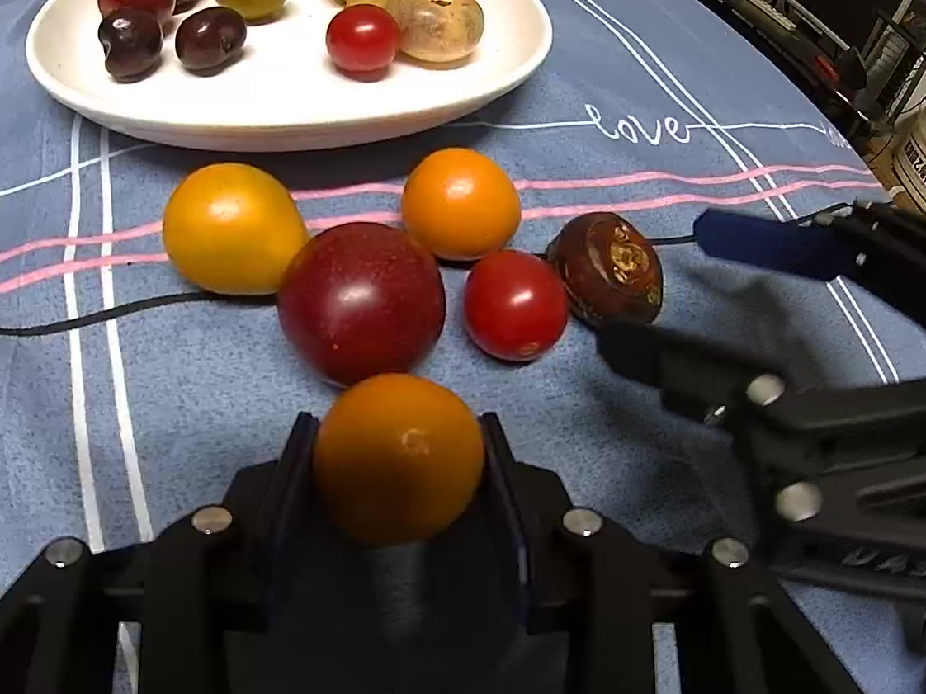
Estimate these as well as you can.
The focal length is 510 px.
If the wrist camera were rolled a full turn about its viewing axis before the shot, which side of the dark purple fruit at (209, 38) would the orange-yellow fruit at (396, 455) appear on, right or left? right
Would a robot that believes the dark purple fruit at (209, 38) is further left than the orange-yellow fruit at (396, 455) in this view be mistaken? no
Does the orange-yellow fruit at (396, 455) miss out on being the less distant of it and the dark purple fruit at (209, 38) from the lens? no
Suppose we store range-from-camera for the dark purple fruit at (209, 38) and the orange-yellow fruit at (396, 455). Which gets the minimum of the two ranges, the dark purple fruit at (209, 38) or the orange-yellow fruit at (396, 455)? the orange-yellow fruit
